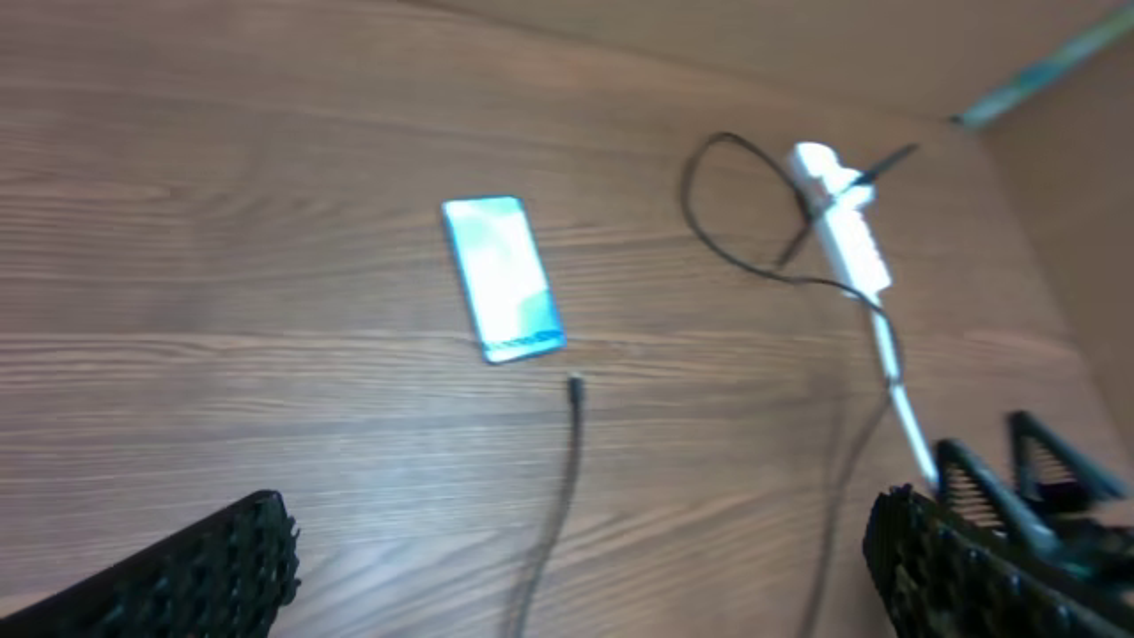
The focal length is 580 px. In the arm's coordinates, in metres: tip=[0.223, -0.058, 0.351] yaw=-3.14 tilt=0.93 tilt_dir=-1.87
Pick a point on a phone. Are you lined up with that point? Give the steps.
Phone: pixel (493, 245)
Spot straight below the gripper: (373, 558)
Error right in the picture: about 0.067 m
Error up in the picture: about 0.266 m
Picture right, in the arm's axes = (cos(yaw), sin(yaw)) = (cos(-3.14), sin(-3.14)) = (-1.000, -0.002)
Picture up, in the arm's axes = (-sin(yaw), cos(yaw)) = (0.002, -1.000)
Move = error right * picture right + error up * picture up = 0.067 * (-1.000, -0.002) + 0.266 * (0.002, -1.000) = (-0.066, -0.266) m
Goal = tip + move = (0.223, -0.058) + (-0.066, -0.266) = (0.157, -0.324) m
Length of the move = sqrt((-0.066)^2 + (-0.266)^2) = 0.274 m
Lined up (within 0.02 m)? 0.274 >= 0.02, so no
